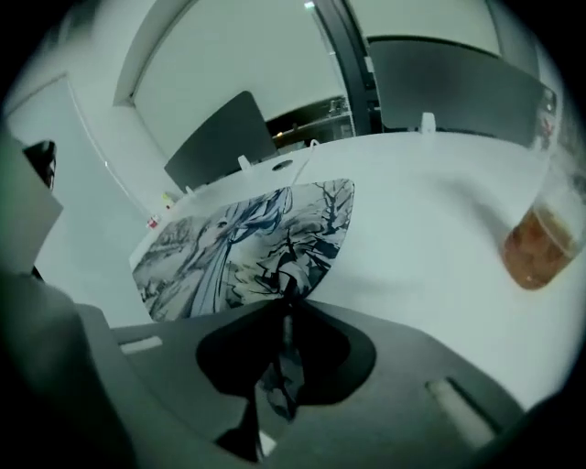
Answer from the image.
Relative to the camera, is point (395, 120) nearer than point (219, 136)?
yes
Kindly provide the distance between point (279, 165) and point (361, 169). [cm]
25.3 centimetres
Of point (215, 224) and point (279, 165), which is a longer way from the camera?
point (279, 165)
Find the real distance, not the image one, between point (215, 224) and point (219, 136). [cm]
41.2 centimetres
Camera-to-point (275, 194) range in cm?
27.0 centimetres
